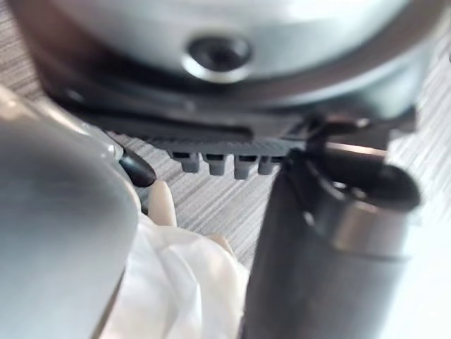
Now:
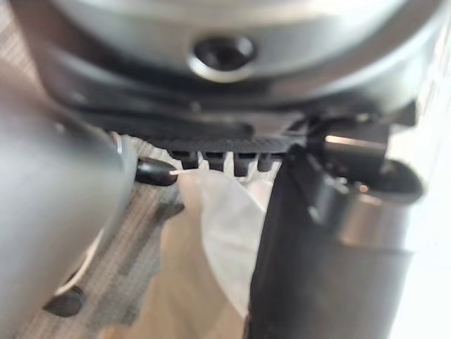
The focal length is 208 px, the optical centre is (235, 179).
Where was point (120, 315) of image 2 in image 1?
hidden
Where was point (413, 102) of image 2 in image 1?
on the gripper
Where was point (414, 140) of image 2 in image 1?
hidden
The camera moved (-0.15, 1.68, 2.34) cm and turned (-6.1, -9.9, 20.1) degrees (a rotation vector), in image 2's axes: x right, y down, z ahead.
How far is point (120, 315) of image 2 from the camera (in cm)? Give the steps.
Match in image 1: hidden, so can't triangulate
Depth by eye ≈ 52.1 cm
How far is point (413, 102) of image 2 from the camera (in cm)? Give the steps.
Match in image 1: it moves with the camera, so can't triangulate
Depth by eye ≈ 4.8 cm
